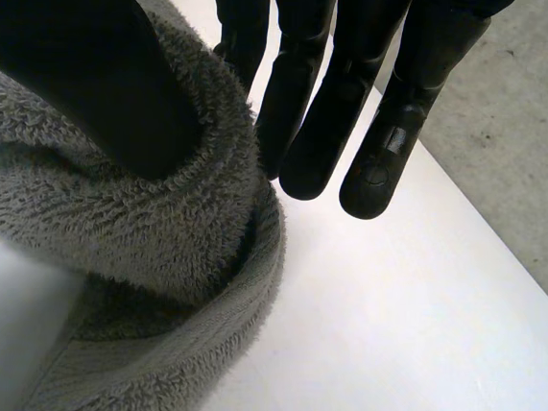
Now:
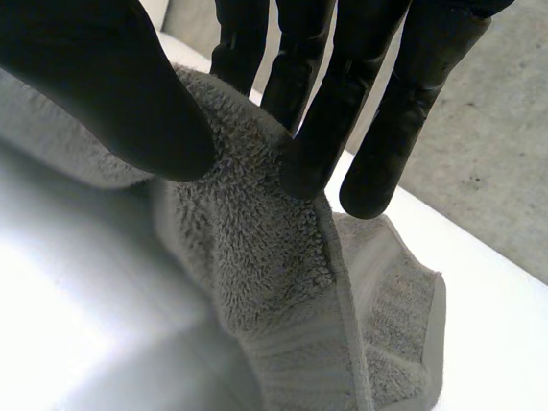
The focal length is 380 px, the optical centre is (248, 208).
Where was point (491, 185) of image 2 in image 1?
[499, 146]
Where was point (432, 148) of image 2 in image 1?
[454, 93]
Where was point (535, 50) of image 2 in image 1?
out of view
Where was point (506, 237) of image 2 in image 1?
[494, 202]
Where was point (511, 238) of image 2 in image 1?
[498, 204]
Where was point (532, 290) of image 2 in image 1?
[500, 256]
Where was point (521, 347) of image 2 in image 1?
[475, 301]
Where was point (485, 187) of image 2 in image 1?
[492, 147]
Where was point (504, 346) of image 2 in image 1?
[461, 296]
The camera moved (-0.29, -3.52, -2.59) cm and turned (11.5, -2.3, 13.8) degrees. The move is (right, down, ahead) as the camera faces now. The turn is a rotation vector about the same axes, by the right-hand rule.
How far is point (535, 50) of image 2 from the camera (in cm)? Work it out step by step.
Same point in image 1: out of view, so can't triangulate
Depth by eye: about 52.3 cm
